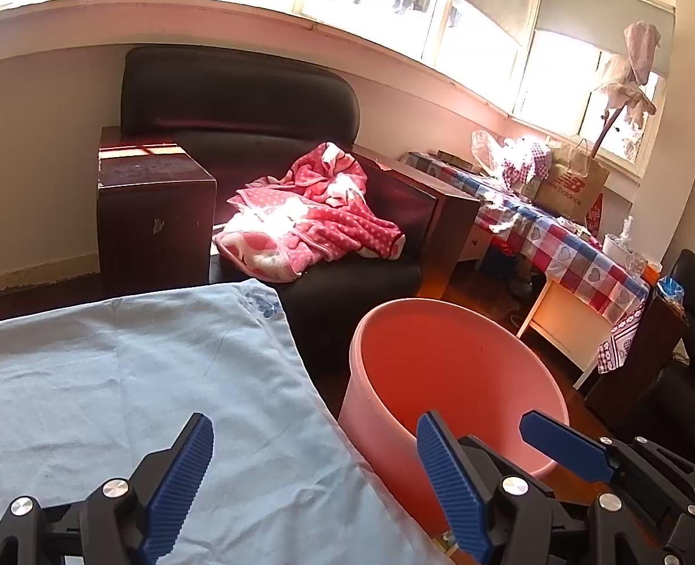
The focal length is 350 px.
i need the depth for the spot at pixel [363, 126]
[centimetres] about 148.6 cm
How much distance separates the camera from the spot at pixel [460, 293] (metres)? about 1.688 m
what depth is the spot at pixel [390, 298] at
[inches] about 32.8 in
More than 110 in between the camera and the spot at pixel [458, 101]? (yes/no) no
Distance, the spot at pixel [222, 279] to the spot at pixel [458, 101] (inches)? about 66.0 in
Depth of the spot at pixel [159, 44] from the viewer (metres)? about 0.789 m
